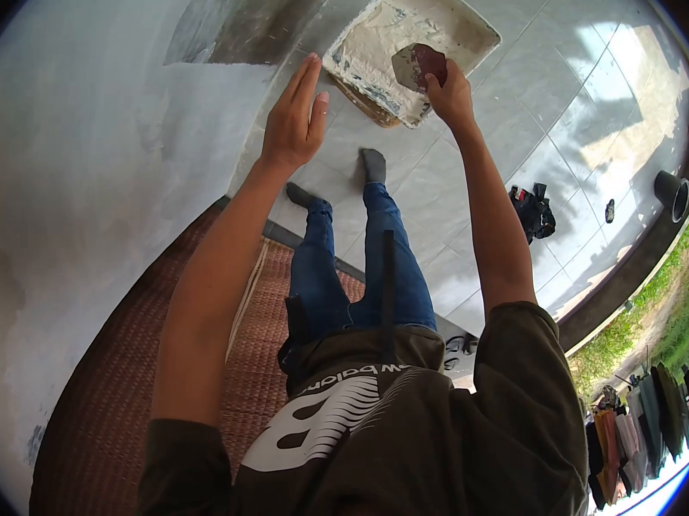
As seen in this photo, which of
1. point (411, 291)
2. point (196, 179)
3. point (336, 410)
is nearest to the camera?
point (336, 410)

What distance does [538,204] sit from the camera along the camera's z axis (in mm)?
1070

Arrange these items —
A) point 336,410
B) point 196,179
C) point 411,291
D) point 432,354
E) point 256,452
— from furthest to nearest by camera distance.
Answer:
point 196,179 > point 411,291 > point 432,354 > point 336,410 > point 256,452

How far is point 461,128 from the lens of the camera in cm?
31.7

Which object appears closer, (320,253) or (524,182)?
(320,253)

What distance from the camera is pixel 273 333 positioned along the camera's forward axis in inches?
40.70

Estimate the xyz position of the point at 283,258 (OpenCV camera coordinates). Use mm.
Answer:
(-323, 0, 1373)

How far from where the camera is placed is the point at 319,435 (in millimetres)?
220

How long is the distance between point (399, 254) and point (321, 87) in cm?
77.9

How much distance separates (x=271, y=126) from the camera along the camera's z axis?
31.1cm

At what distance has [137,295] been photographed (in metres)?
0.759

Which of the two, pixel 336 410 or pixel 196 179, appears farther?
pixel 196 179

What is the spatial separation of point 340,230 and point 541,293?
1431 mm

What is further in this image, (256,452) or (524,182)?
(524,182)

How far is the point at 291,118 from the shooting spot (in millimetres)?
283

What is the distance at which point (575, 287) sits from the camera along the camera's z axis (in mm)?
1372

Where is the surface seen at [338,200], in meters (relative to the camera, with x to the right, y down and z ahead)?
(-0.027, -0.283, 1.285)

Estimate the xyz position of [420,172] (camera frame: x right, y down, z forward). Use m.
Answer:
(0.341, -0.385, 1.110)

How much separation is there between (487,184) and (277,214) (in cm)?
112.5

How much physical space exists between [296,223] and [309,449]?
3.792 feet

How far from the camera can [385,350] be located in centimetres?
42.1

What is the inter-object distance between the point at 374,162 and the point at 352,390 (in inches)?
38.32

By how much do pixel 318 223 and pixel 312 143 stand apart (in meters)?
0.762
